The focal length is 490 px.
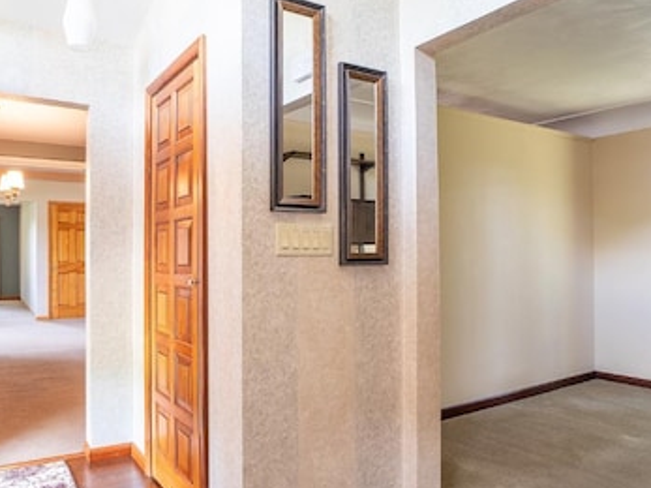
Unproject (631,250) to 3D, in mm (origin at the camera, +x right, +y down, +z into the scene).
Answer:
(2811, 56, 5249)

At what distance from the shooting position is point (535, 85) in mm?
4493

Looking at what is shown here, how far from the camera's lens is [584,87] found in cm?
459

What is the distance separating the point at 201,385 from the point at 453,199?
104 inches

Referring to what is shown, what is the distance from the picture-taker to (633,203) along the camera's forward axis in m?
5.23

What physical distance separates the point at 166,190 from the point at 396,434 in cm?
162

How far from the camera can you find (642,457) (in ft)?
11.0

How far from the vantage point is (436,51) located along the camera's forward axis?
2.35 m

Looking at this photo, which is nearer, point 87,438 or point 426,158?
point 426,158

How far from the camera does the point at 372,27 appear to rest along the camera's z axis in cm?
221

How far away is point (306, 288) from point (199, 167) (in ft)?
2.28

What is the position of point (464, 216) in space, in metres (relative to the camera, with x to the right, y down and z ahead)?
(1.04, -0.22, 4.11)

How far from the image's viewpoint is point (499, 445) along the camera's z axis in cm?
338

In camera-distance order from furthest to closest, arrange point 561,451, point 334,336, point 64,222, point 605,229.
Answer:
point 64,222
point 605,229
point 561,451
point 334,336

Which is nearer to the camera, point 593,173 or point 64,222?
point 593,173

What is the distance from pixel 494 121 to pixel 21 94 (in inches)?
143

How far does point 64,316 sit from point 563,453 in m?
8.41

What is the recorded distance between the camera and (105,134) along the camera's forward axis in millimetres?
2806

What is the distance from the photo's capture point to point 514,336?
450cm

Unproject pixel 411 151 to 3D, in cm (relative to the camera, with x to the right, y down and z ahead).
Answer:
(36, -42, 227)

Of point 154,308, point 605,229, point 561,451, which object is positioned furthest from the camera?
point 605,229

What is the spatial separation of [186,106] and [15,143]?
459 centimetres
